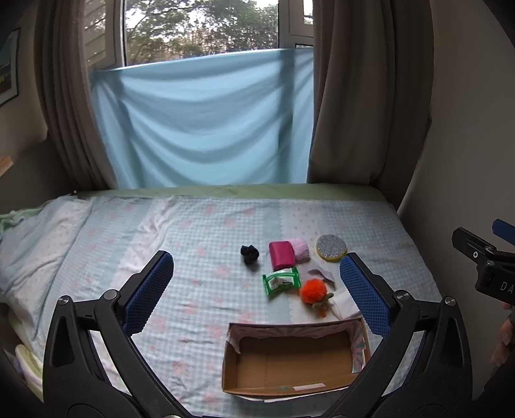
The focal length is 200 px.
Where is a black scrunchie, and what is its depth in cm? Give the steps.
Pixel: (249, 254)
Endpoints: (249, 245), (250, 265)
Apparent size = sqrt((250 - 249)^2 + (265 - 245)^2) = 20 px
Real size ≈ 6.4 cm
Depth = focal length * real size / apparent size = 200 * 6.4 / 20 = 64.0 cm
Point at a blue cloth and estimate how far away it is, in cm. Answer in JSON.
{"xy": [206, 122], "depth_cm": 96.7}
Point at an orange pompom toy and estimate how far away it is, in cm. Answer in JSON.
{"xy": [313, 292], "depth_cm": 47.1}
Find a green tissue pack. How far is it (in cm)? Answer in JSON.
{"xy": [281, 280], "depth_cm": 52.9}
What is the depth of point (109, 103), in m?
0.837
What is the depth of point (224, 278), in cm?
56.9
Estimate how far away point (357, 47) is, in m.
0.534
